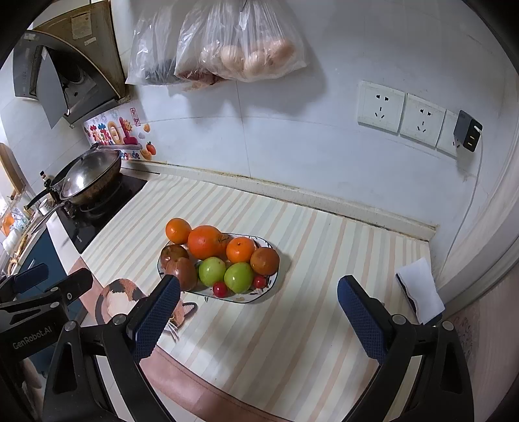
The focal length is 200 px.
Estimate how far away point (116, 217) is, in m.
0.590
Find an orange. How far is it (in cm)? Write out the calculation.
Position in the image: (240, 248)
Endpoints: (226, 251), (255, 248)
Span in pixels = √((255 − 226)² + (251 − 248)²) = 29 px
Real span ≈ 5.9 cm
Distance = focal length × real span / span in pixels = 200 × 5.9 / 29 = 40.7 cm
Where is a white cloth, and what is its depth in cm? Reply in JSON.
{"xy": [415, 276], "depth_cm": 33.2}
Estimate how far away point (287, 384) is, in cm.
25.3
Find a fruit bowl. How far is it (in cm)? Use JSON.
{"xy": [200, 289], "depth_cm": 37.6}
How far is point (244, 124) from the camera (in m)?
0.448
